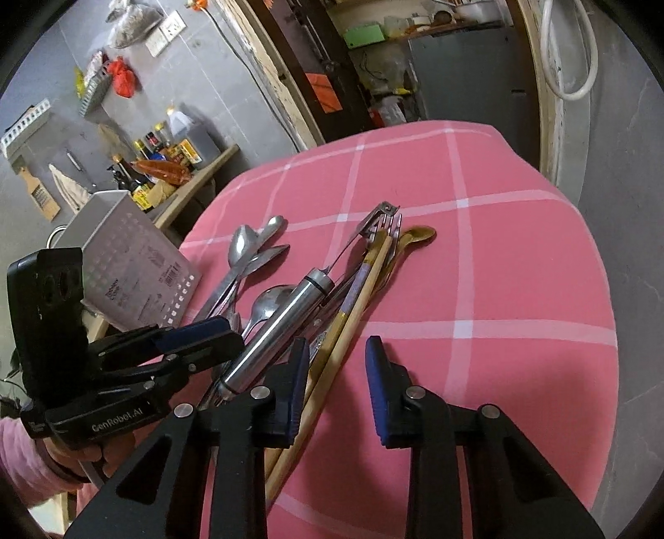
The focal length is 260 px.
Which one is closer up, the chopsticks seen at (357, 307) or the surface at (335, 229)? Answer: The chopsticks seen at (357, 307)
What is the depth value of the peeler seen at (286, 315) (inches)? Round it. Write numbers in words. Answer: Five inches
Verify: the surface at (245, 100) has smaller depth from the camera than the surface at (470, 200). Reply YES or NO. Answer: NO
Which sits closer to the camera, the surface at (168, 188) or the surface at (339, 122), in this frame? Answer: The surface at (168, 188)
What's the length of the vector from the surface at (335, 229) to the peeler seen at (286, 315) (inches)? Round it. Write numbers in words. Answer: Four inches
